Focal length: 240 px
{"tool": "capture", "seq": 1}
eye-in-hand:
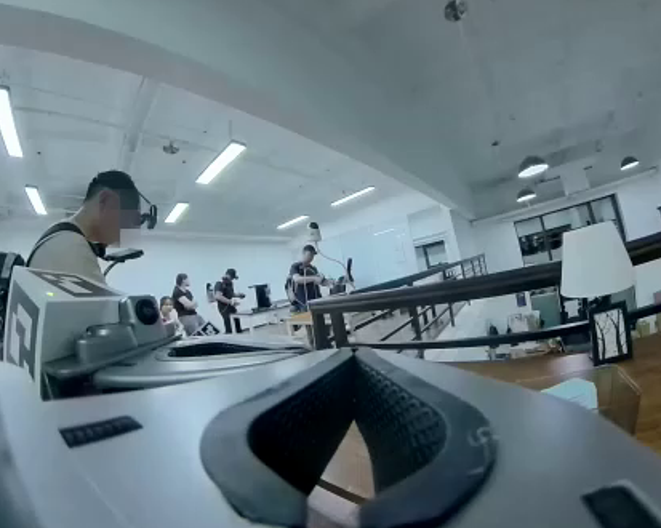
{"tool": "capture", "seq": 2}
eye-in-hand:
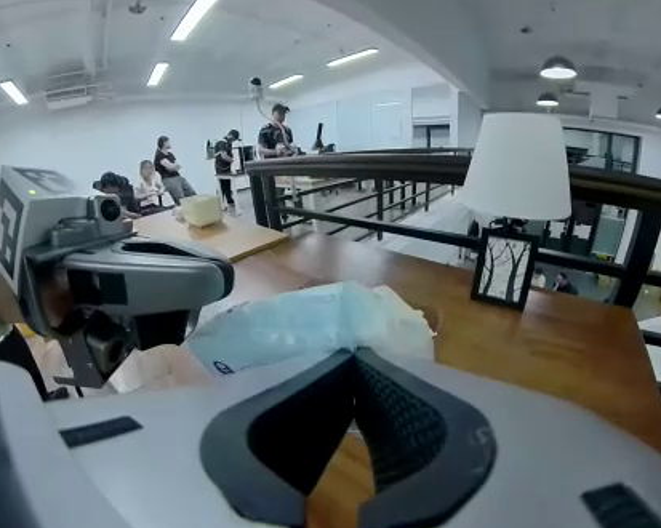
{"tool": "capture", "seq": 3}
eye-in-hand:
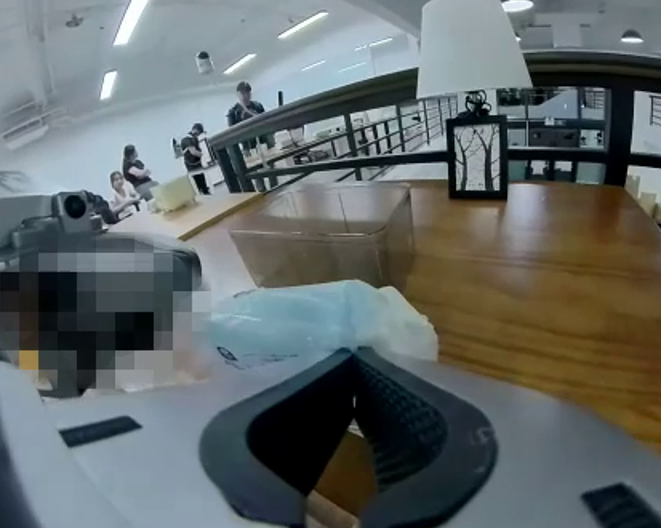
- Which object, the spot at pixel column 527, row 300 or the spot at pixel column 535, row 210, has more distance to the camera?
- The spot at pixel column 535, row 210.
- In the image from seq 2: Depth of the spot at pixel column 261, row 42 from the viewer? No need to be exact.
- 3.1 metres.
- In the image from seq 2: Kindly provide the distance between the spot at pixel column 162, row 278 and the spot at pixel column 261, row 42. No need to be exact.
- 5.0 metres.
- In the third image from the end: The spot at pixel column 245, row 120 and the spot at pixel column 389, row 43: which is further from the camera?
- The spot at pixel column 245, row 120.
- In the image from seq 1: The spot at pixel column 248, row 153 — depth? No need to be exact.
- 3.4 metres.
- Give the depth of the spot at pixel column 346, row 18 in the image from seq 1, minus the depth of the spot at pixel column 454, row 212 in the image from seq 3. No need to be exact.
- 1.1 metres.
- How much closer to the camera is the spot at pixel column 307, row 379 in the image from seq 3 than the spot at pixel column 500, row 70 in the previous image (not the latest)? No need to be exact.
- 2.9 metres.
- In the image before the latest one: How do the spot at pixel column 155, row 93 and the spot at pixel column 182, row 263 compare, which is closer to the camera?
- The spot at pixel column 182, row 263.
